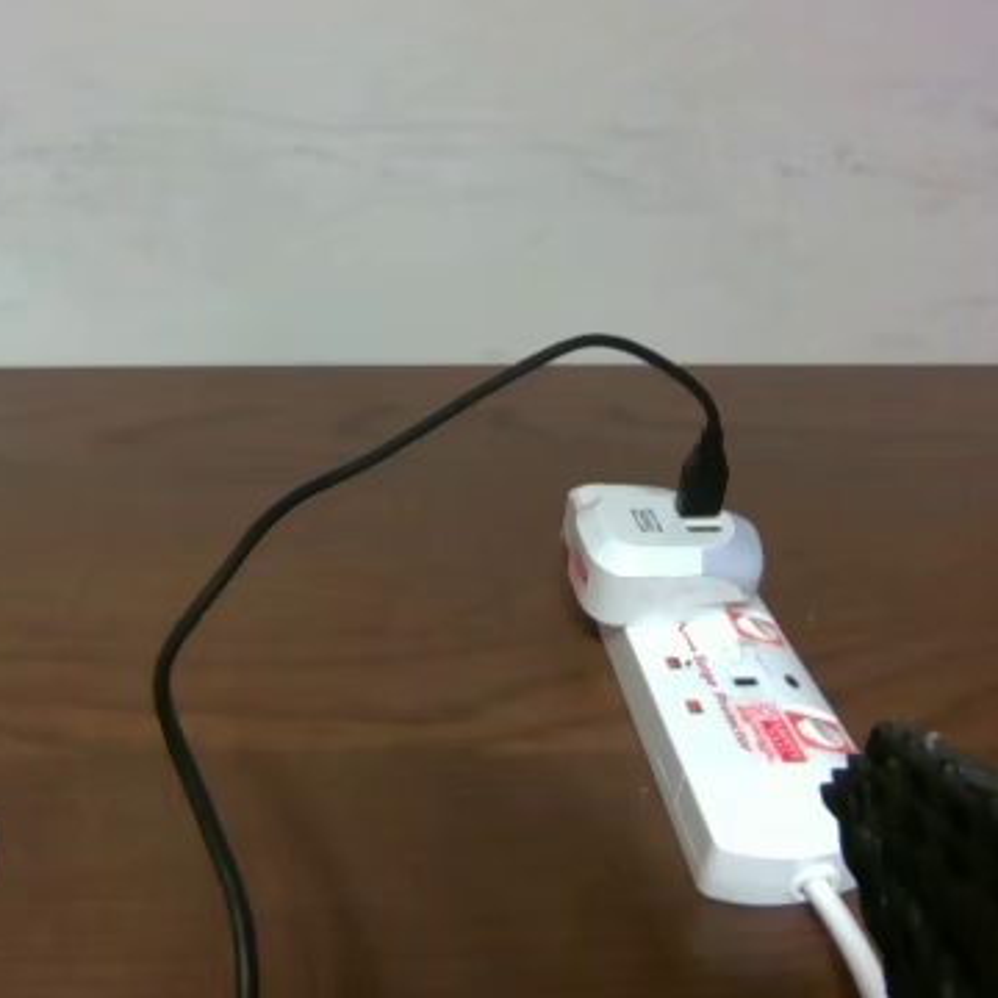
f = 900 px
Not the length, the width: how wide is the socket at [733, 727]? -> 6.5 cm
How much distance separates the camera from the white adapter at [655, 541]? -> 33.8 cm
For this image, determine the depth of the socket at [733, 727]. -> 29.9 cm
